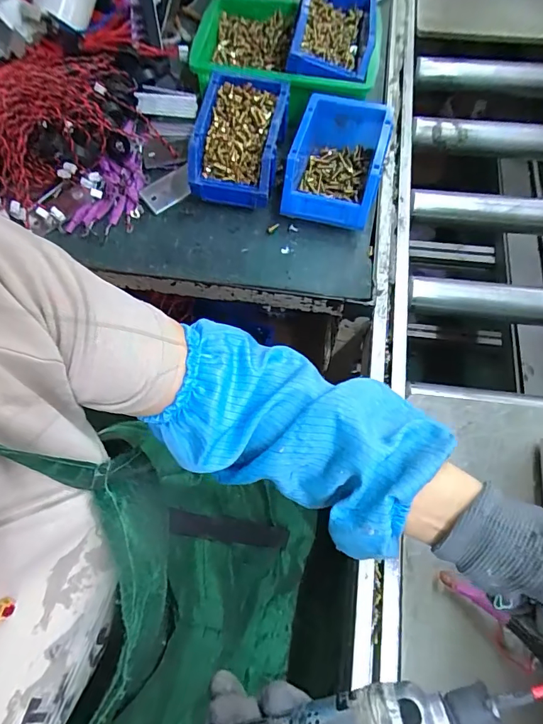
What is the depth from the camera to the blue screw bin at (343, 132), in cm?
55.4
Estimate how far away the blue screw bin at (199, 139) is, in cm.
56.4
